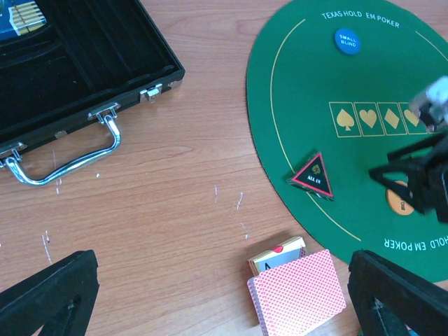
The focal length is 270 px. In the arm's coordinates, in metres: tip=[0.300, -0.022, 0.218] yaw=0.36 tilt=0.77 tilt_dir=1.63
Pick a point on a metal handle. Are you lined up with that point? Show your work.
Metal handle: pixel (11, 162)
Going straight down, the gripper lands at: (168, 256)
Offset right in the picture ≈ -0.150 m
Offset up in the picture ≈ 0.081 m
Picture right, in the arm's axes = (cos(yaw), sin(yaw)) = (cos(0.36), sin(0.36)) = (0.936, 0.352)
Picture up, in the arm's axes = (-sin(yaw), cos(yaw)) = (-0.352, 0.936)
Move = offset right × picture right + offset up × picture up = -0.150 × (0.936, 0.352) + 0.081 × (-0.352, 0.936) = (-0.169, 0.023) m
New position = tip + move = (0.300, -0.022) + (-0.169, 0.023) = (0.131, 0.001) m
Length of the move = √((-0.169)² + 0.023²) = 0.171 m
Lined up (within 0.02 m)? 0.171 ≥ 0.02, so no
